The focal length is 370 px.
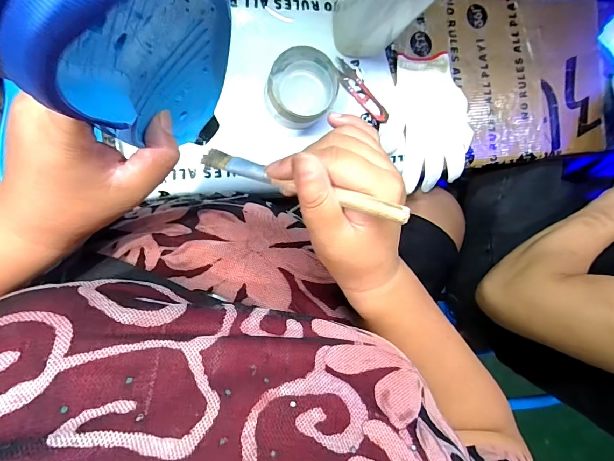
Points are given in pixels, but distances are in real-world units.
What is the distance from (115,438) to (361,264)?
159 millimetres

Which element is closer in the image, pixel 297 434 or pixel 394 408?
pixel 297 434

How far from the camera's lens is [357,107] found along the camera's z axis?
1.598 feet

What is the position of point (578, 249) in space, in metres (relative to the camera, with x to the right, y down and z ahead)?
(0.339, 0.023, 0.457)

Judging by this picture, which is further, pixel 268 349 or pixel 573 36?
pixel 573 36

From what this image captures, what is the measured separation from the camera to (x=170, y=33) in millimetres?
169

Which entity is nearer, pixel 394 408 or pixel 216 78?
pixel 394 408

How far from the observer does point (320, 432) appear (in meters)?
0.18

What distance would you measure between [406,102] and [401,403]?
0.41 m

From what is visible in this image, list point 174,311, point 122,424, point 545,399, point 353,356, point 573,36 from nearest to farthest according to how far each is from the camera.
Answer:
point 122,424 < point 174,311 < point 353,356 < point 573,36 < point 545,399

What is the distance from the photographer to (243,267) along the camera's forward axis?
11.13 inches

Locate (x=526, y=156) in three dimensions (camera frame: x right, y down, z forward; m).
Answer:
(0.340, -0.114, 0.566)

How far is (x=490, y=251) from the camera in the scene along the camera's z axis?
2.194 ft

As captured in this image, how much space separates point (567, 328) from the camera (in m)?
0.43

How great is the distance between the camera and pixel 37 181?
198 mm

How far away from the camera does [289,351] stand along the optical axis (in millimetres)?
203

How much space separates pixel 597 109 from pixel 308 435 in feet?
2.31

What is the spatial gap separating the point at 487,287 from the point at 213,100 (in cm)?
41.3

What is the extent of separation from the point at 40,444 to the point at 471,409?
0.28 m

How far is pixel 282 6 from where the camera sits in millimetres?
465

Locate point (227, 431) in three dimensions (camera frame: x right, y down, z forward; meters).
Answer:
(-0.035, 0.090, 0.163)

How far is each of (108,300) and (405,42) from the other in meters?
0.50

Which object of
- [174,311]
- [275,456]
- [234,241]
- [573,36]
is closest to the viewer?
[275,456]
